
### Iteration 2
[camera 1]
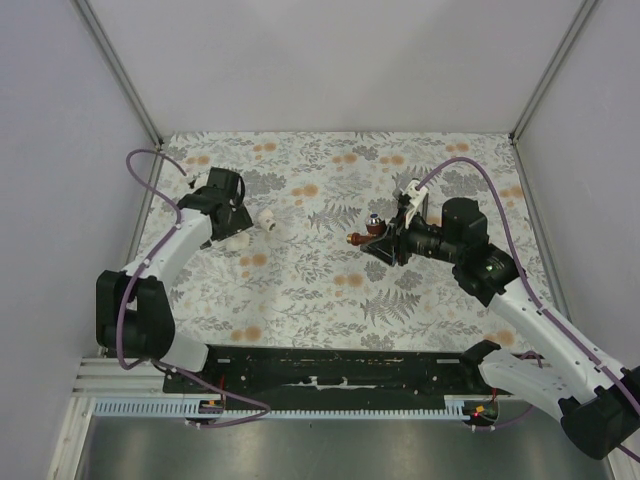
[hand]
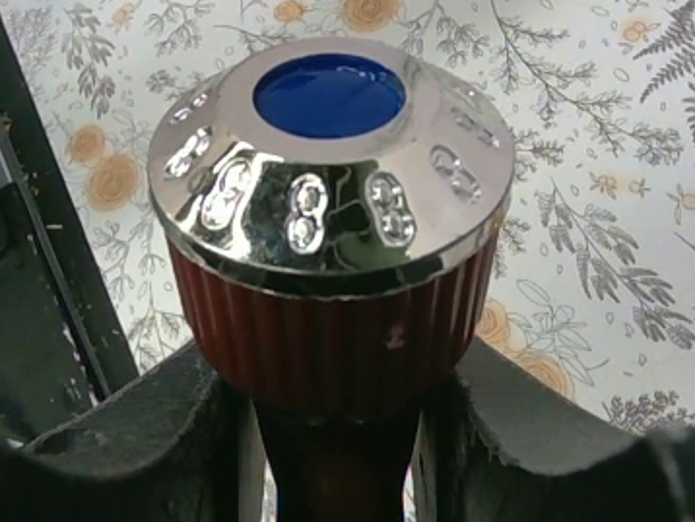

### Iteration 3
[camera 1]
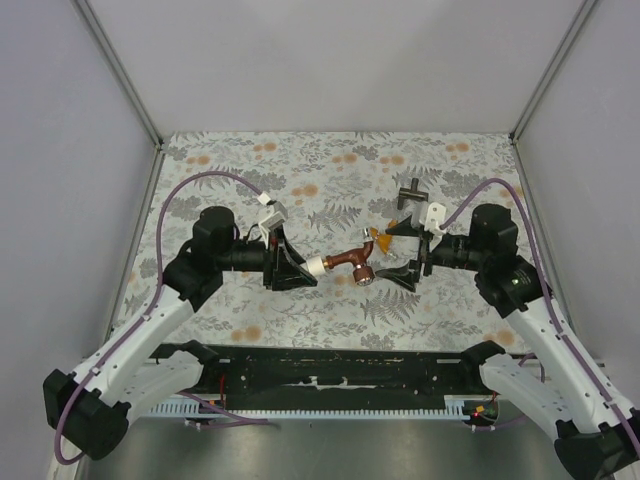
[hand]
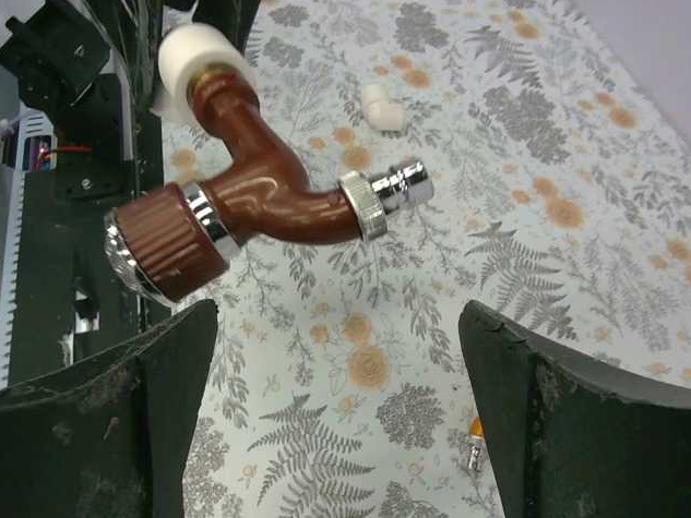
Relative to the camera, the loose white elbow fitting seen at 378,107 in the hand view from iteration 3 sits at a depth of 53.7cm.
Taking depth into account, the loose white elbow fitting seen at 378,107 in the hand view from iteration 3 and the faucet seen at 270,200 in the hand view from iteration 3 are 43.6cm apart.
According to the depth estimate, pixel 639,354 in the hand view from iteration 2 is 36.7cm from the camera.
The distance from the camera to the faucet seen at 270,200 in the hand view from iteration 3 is 14.2cm.
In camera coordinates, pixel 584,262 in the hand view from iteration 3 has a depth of 49.1cm.
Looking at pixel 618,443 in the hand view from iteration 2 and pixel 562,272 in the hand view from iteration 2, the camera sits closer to pixel 618,443 in the hand view from iteration 2.
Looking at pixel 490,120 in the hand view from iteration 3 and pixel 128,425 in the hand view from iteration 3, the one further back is pixel 490,120 in the hand view from iteration 3.
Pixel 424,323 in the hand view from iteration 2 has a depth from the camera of 8.1cm.
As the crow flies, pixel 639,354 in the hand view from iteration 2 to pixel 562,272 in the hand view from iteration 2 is 5.4cm.
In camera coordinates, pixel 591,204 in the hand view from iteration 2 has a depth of 39.7cm.
